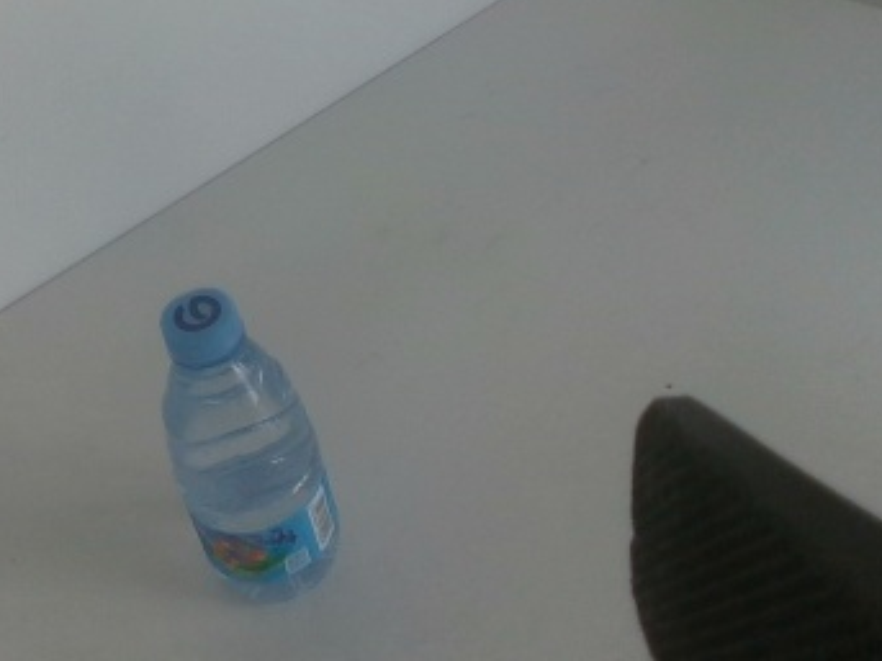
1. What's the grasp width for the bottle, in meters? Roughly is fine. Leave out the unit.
0.06
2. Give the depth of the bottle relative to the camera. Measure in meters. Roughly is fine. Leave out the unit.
0.48
